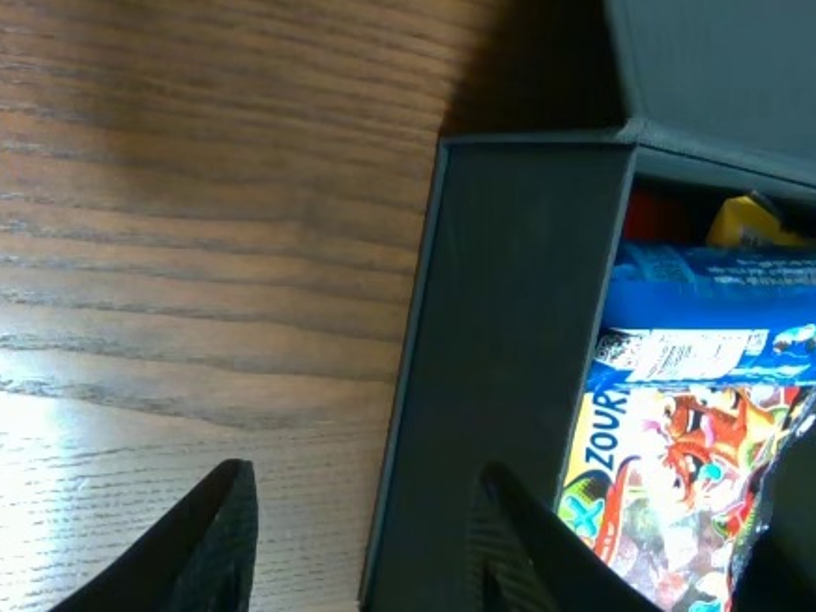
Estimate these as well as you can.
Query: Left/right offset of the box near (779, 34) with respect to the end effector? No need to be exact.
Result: Something like 12 cm to the right.
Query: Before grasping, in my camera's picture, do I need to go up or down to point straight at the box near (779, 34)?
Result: Up.
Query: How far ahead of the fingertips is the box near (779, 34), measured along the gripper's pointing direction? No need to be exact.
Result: Estimated 11 cm.
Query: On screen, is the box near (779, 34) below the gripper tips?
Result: No.
